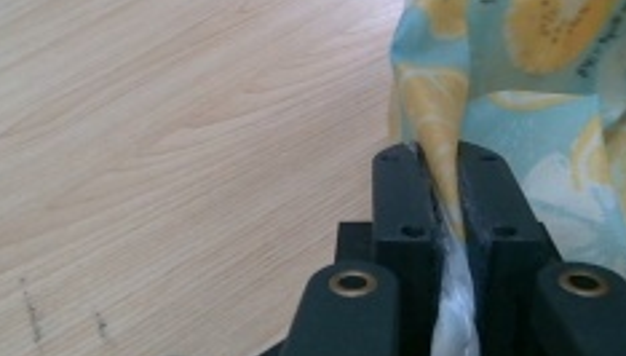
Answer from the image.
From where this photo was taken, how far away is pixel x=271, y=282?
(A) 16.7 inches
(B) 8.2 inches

B

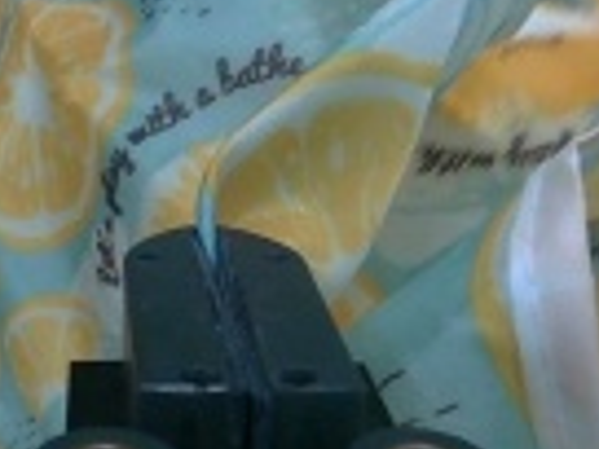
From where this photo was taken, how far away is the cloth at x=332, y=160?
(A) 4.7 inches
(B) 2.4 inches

A

